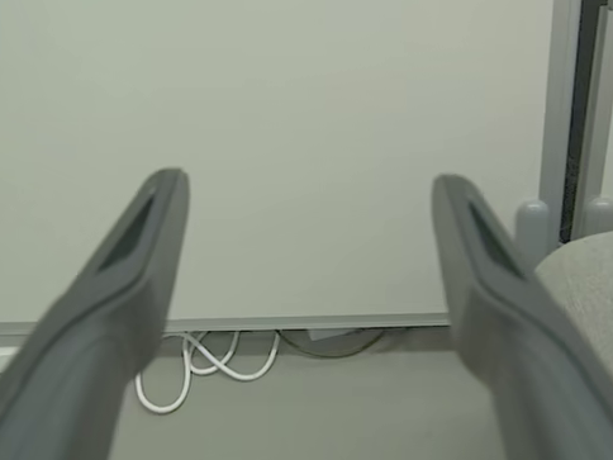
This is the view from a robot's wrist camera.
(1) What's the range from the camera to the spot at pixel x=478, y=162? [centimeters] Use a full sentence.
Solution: The spot at pixel x=478, y=162 is at a depth of 73.2 cm.
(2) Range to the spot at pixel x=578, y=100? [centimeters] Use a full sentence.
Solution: The range from the camera to the spot at pixel x=578, y=100 is 70.4 cm.
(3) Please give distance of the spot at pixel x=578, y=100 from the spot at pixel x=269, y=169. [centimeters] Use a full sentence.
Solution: The segment joining the spot at pixel x=578, y=100 and the spot at pixel x=269, y=169 has a length of 37.3 cm.
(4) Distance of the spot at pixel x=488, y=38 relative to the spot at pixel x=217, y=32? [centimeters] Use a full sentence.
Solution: Measured in 3D, the distance from the spot at pixel x=217, y=32 to the spot at pixel x=488, y=38 is 30.0 cm.
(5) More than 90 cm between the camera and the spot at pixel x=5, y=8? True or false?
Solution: false
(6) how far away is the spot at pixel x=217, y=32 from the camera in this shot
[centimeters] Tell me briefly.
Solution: The spot at pixel x=217, y=32 sits 67.4 cm from the camera.
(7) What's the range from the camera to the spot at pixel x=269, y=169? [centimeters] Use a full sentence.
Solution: In this image, the depth of the spot at pixel x=269, y=169 is roughly 75.4 cm.
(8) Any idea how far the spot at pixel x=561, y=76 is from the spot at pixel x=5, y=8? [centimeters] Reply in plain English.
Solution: Straight-line distance, the spot at pixel x=561, y=76 to the spot at pixel x=5, y=8: 63.0 cm.
